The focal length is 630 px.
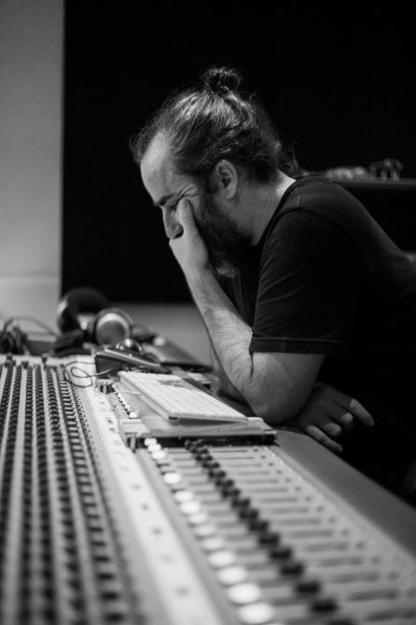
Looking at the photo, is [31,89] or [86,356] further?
[31,89]

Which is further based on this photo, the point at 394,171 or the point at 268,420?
the point at 394,171

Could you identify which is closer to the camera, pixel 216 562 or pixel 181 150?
pixel 216 562

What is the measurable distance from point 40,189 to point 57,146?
263 mm

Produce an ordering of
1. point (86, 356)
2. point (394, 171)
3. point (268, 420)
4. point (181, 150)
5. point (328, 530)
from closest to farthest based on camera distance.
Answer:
point (328, 530)
point (268, 420)
point (181, 150)
point (86, 356)
point (394, 171)

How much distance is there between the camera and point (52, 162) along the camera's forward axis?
361 centimetres

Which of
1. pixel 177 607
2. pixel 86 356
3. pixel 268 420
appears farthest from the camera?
pixel 86 356

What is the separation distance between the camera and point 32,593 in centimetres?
45

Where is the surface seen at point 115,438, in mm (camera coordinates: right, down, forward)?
(-138, 188, 938)

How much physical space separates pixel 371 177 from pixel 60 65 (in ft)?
5.98

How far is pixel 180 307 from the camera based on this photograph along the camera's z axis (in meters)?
3.70

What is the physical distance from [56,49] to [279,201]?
2532 mm

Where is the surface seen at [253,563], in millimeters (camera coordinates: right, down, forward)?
(39, 215, 538)

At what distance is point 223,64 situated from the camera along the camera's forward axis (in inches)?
138

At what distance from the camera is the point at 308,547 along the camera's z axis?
0.58m

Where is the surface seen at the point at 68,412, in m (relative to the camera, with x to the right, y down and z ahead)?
(-0.24, 0.17, 1.07)

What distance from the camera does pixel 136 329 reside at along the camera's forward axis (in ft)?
8.63

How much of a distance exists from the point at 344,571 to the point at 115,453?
40cm

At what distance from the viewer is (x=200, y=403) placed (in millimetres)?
1077

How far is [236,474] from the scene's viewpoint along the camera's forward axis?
0.78 metres

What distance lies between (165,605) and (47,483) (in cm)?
27

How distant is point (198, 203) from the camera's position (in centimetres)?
153

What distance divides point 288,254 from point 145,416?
1.56 feet
